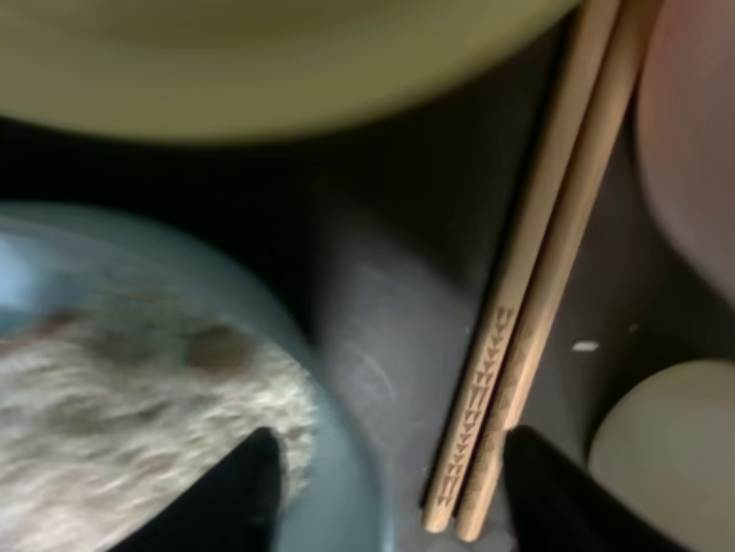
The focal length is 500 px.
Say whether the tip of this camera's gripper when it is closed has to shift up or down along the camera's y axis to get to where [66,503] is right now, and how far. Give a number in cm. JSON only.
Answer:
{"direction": "down", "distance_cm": 2.0}

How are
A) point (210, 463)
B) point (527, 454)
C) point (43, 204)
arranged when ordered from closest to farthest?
point (527, 454), point (43, 204), point (210, 463)

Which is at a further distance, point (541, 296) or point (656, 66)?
point (541, 296)

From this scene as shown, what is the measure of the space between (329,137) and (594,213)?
6.5cm

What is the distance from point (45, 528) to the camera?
0.121 meters

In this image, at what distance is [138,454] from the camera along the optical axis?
0.119 meters

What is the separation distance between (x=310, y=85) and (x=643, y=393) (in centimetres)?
11.8

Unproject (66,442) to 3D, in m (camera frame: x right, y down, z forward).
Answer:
(-0.069, 0.038, 0.117)

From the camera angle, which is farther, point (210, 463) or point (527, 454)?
point (210, 463)

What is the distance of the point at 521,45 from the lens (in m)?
0.100

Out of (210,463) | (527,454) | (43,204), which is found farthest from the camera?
(210,463)

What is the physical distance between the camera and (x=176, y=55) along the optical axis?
88mm

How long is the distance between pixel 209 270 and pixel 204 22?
0.047 metres

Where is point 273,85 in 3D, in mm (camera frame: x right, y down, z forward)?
(-16, -33, 86)

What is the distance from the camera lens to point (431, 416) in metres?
0.134

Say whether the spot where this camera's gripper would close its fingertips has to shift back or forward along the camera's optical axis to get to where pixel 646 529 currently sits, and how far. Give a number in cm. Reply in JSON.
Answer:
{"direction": "back", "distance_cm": 3.9}

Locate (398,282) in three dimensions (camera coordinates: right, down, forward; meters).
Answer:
(0.007, 0.002, 0.117)

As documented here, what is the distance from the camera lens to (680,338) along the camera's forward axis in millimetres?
134

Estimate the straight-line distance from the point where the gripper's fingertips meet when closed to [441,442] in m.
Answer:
0.048

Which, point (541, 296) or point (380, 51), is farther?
point (541, 296)

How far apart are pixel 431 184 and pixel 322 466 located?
0.252 feet

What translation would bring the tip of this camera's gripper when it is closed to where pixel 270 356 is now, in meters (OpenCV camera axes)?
(-0.025, -0.015, 0.021)

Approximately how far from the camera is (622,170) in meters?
0.113

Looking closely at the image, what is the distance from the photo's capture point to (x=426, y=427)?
135mm

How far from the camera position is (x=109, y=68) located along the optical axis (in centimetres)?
8.4

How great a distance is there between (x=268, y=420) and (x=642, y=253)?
4.02 inches

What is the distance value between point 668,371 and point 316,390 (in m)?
0.098
